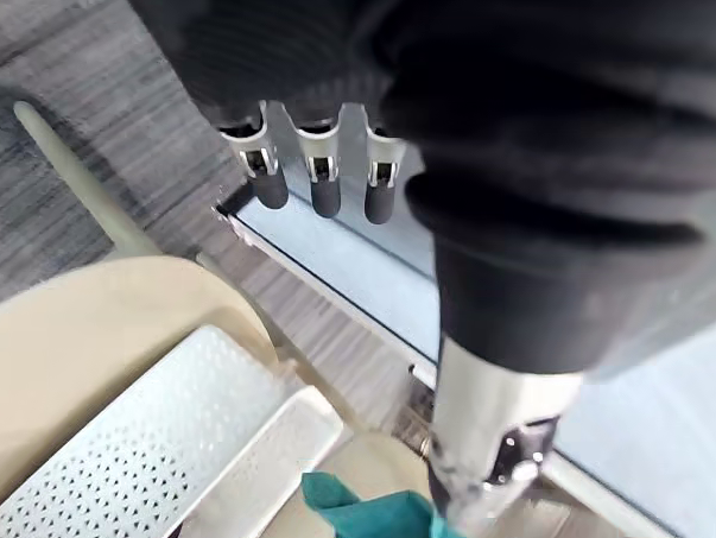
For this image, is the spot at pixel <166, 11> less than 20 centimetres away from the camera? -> yes
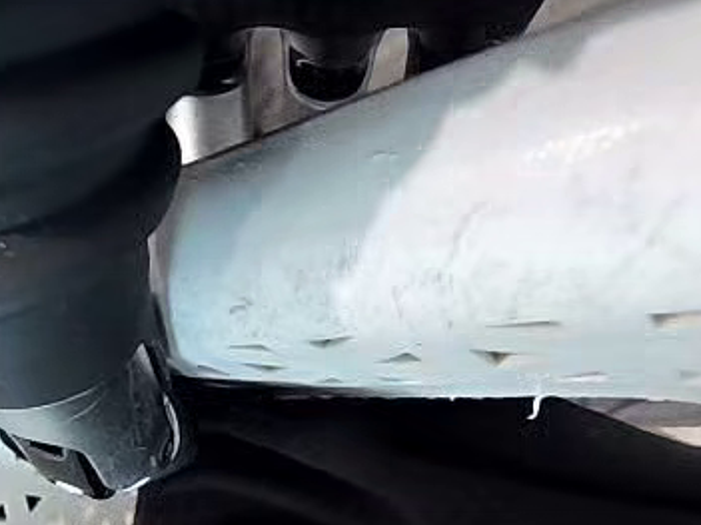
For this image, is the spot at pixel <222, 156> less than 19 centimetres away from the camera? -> yes
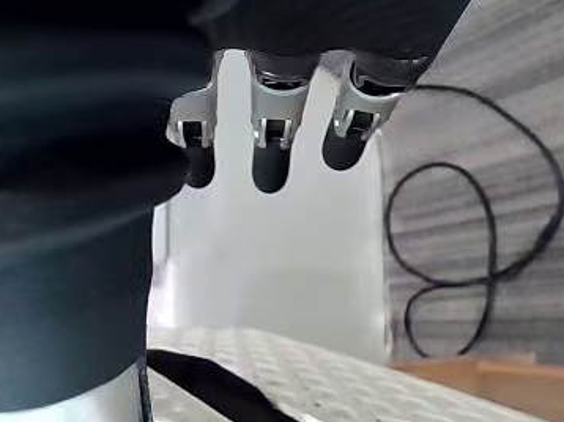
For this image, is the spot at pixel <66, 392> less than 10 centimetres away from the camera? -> yes
